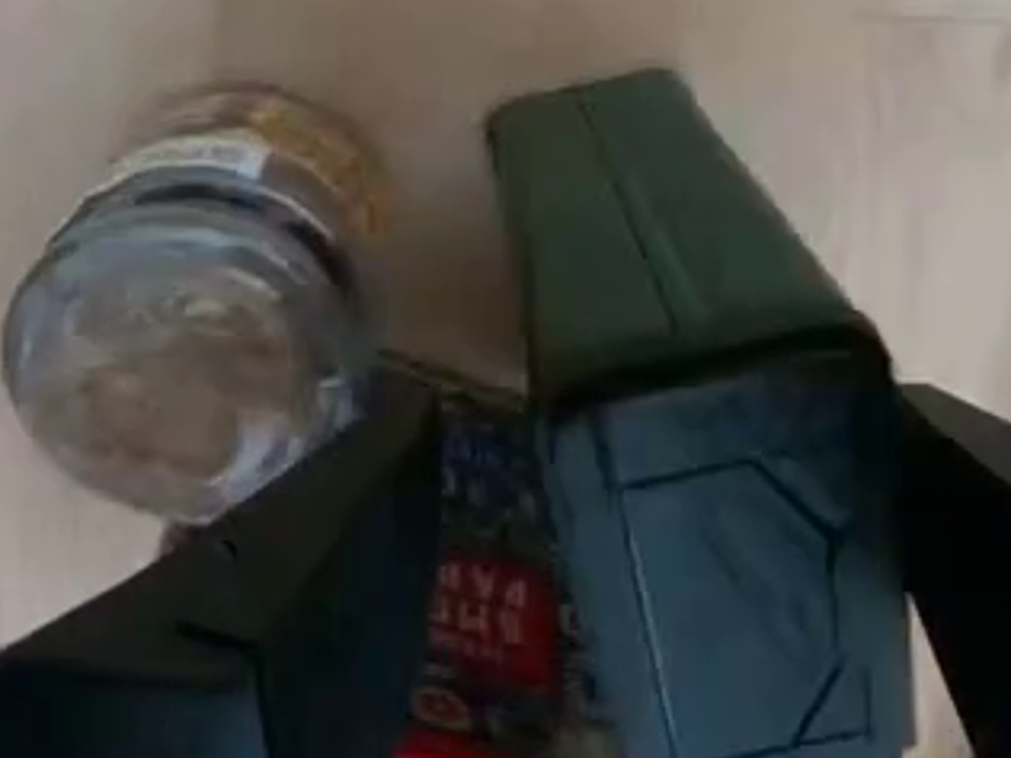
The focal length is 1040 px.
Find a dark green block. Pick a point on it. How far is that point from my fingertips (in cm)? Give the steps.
Where the fingertips would meet: pixel (651, 426), depth ≈ 10.9 cm
Dark green block: pixel (711, 372), depth ≈ 8.0 cm
Ahead = object depth − fingertip depth = 8.0 − 10.9 = -2.9 cm
Right of the fingertips ≈ 0.2 cm
Down from the fingertips ≈ -0.9 cm
Straight-line distance = √(ahead² + right² + down²) = √((-2.9)² + 0.2² + (-0.9)²) = 3.0 cm
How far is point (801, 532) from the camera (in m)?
0.09
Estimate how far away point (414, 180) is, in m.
0.16
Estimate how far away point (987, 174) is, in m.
0.17
